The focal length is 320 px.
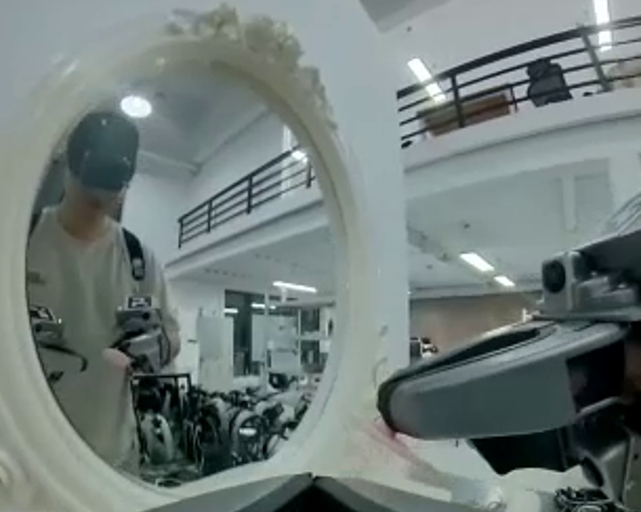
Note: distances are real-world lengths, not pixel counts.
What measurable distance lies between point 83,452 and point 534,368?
0.32 metres

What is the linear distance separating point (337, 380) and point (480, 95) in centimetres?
328.0

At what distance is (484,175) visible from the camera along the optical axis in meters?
2.52

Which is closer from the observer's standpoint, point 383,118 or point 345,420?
point 345,420

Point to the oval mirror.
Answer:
(167, 303)

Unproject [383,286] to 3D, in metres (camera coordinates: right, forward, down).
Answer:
(0.122, 0.607, 0.058)

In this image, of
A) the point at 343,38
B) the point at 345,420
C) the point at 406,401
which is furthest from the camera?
the point at 343,38

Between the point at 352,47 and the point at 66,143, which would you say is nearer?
the point at 66,143

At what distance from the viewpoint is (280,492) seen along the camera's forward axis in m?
0.08

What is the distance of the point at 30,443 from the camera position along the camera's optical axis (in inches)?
6.57

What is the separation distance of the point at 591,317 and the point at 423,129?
11.404 feet

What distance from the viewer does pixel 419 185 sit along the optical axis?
2939 mm

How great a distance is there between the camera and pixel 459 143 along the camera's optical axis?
8.720 ft

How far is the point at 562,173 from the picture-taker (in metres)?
2.25

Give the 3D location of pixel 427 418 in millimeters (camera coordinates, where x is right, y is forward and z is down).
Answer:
(45, 115, 66)

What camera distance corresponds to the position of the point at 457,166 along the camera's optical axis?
2695 millimetres

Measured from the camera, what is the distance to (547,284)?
162 millimetres

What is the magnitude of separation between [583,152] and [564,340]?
2.79m
